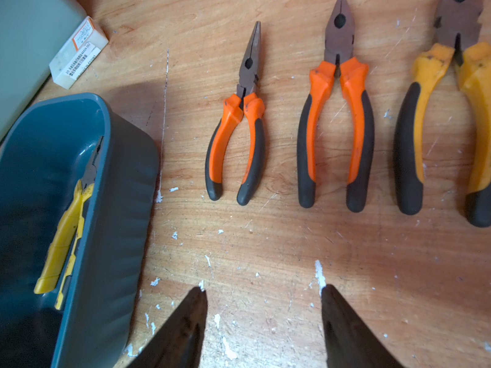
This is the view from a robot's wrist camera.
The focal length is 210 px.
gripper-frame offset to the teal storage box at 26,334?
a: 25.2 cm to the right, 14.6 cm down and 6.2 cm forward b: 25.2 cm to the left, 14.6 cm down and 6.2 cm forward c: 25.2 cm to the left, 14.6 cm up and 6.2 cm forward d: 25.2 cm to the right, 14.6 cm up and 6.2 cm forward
b
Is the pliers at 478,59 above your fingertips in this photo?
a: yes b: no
a
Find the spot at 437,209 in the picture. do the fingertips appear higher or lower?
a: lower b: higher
a
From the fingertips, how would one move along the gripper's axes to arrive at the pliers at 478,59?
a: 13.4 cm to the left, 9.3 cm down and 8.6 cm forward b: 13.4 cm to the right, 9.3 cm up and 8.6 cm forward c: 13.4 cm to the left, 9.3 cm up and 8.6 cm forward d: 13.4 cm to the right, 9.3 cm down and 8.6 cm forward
b
